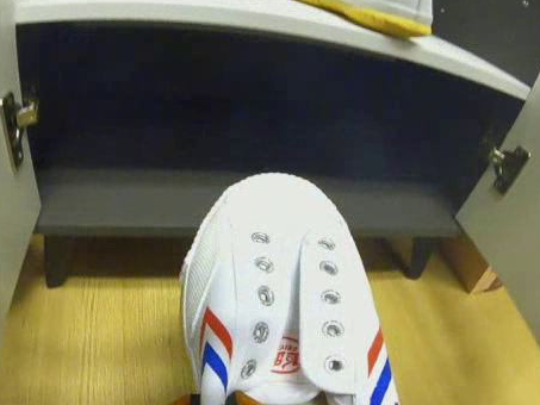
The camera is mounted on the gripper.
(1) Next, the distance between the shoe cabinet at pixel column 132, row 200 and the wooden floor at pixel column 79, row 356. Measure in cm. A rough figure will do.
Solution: 18
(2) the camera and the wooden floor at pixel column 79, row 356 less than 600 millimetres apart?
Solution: Yes
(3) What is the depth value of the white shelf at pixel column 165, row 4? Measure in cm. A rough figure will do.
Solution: 17
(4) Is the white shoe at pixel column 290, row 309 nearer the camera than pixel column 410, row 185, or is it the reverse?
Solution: white shoe at pixel column 290, row 309
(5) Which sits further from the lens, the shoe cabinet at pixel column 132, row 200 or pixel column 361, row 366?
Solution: shoe cabinet at pixel column 132, row 200
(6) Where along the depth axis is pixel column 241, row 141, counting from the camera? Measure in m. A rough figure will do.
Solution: 0.44
